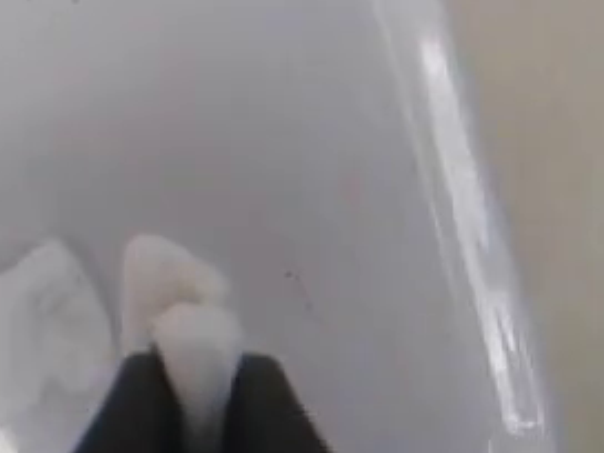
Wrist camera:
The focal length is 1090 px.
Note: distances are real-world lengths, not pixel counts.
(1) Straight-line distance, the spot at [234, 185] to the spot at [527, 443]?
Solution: 115 millimeters
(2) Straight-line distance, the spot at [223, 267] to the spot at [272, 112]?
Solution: 41 millimeters
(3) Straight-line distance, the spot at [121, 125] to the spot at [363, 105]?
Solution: 76 millimeters
